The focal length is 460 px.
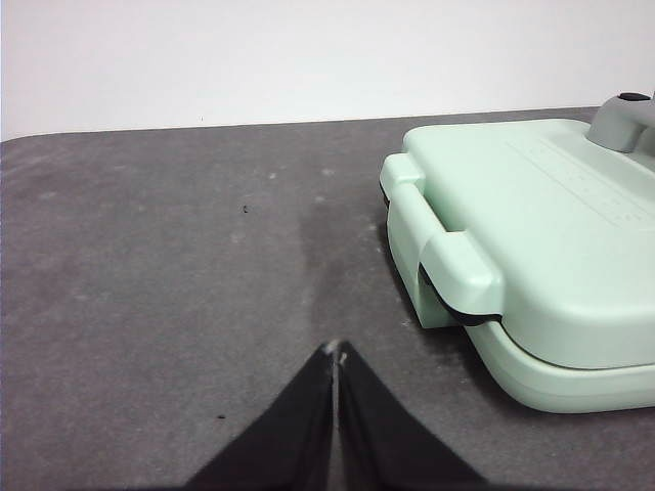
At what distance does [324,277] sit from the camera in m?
0.364

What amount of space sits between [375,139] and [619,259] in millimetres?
448

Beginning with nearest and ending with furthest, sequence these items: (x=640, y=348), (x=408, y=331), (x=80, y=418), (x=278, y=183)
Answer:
1. (x=640, y=348)
2. (x=80, y=418)
3. (x=408, y=331)
4. (x=278, y=183)

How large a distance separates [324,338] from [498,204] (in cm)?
13.8

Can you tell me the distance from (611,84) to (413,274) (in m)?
0.655

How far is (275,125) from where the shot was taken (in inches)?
27.37

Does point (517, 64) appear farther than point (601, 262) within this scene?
Yes

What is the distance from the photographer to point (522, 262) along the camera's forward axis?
22.2 centimetres

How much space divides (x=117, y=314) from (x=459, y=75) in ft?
1.927

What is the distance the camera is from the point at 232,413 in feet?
0.845

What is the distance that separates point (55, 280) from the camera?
0.365 meters

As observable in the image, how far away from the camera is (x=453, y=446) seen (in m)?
0.238

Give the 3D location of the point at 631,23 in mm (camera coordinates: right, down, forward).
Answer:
(442, -332, 690)

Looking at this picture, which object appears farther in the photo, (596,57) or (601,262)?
(596,57)

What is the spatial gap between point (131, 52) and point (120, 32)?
0.088 feet

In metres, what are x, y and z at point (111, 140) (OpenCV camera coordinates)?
(-0.311, -0.146, 0.648)

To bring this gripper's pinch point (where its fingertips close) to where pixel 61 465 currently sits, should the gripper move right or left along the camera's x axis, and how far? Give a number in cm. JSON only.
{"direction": "left", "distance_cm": 13.7}

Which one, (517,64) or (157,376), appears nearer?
(157,376)

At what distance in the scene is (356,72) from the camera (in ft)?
2.225

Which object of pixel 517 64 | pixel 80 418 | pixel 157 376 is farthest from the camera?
pixel 517 64

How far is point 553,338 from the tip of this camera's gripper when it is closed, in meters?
0.121

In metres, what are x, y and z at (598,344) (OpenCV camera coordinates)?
(0.111, 0.041, 0.197)

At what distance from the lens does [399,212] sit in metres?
0.314

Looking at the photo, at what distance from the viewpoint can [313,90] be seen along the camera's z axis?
68.3cm

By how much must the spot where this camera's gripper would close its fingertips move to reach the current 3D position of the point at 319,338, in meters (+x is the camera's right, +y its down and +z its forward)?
(-0.011, 0.031, 0.184)

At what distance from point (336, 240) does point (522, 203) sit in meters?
0.179

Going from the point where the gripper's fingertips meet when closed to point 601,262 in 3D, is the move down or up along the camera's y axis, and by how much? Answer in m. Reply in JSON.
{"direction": "up", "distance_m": 0.022}
